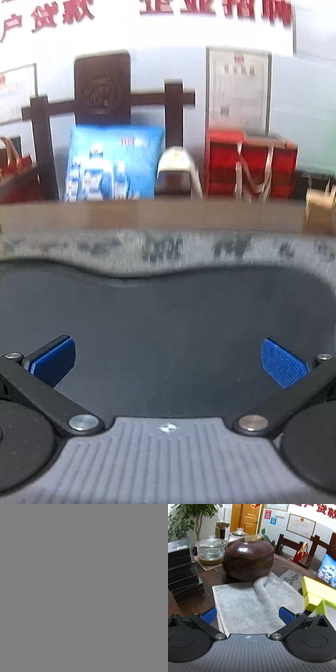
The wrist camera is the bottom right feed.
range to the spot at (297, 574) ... 48.3 centimetres.
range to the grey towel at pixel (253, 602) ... 27.7 centimetres.
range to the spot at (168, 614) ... 18.9 centimetres.
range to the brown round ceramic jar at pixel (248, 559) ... 26.4 centimetres.
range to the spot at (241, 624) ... 21.7 centimetres.
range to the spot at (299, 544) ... 116.5 centimetres.
